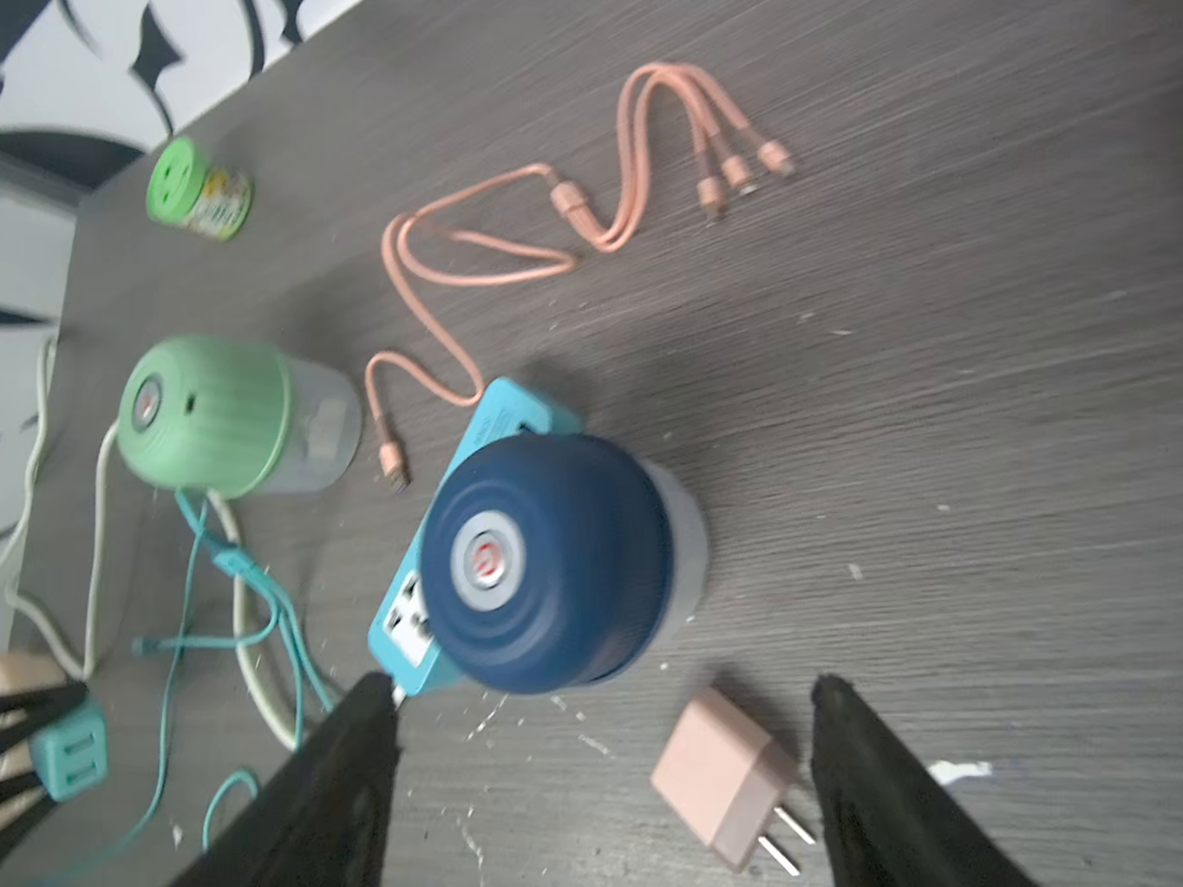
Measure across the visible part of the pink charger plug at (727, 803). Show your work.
Actual span ≈ 4.7 cm
Opposite edges: (695, 836), (783, 749)
Span in pixels = √((783 - 695)² + (836 - 749)²) = 124 px
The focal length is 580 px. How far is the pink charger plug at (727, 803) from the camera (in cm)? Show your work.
Depth = focal length · actual span / span in pixels = 580 · 4.7 / 124 = 22.0 cm
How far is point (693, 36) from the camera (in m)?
0.342
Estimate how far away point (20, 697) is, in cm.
32.5
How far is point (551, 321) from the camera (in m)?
0.349
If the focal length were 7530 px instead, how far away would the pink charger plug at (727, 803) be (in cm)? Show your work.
Depth = focal length · actual span / span in pixels = 7530 · 4.7 / 124 = 285.4 cm
